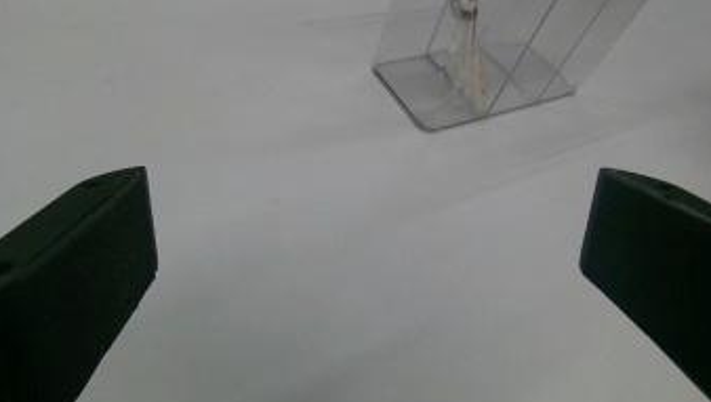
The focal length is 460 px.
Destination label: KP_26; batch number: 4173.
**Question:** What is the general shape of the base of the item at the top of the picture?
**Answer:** Rectangular with rounded corners

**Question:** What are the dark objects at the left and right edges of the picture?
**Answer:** The gripper's fingers

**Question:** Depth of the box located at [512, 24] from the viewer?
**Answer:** 201 millimeters

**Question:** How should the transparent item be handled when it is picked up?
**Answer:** Gently, without squeezing its sides

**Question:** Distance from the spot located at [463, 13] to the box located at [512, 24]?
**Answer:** 22 millimeters

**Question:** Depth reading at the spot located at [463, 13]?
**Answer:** 199 millimeters

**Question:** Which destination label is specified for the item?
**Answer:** The specified destination label is KP_26.

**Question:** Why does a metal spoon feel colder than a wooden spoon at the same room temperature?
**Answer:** Metal conducts heat away from the hand faster than wood does.

